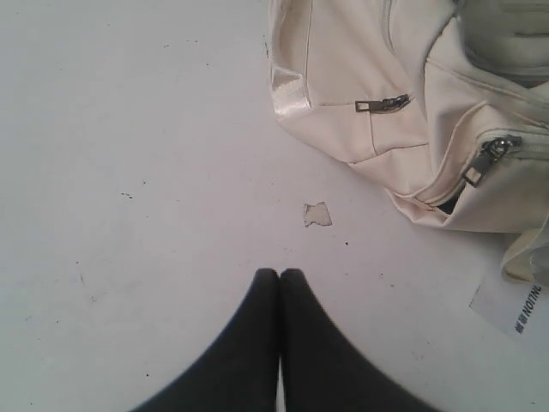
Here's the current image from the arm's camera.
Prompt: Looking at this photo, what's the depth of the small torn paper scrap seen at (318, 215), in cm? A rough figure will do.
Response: 32

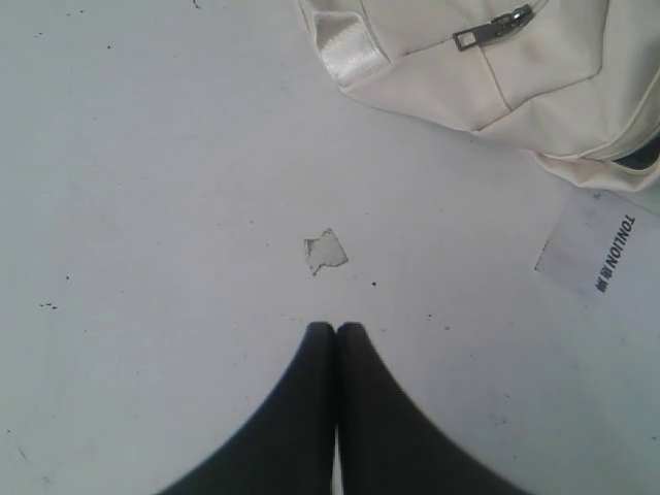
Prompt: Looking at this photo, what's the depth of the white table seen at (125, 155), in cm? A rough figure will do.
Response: 30

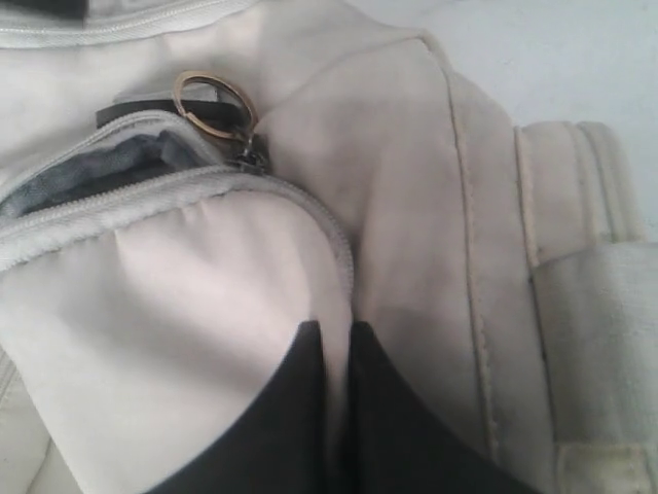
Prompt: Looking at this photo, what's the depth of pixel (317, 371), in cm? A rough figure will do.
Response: 9

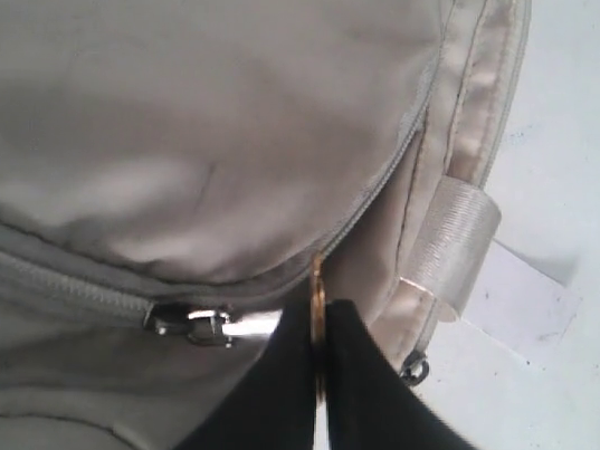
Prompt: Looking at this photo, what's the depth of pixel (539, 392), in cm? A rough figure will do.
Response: 32

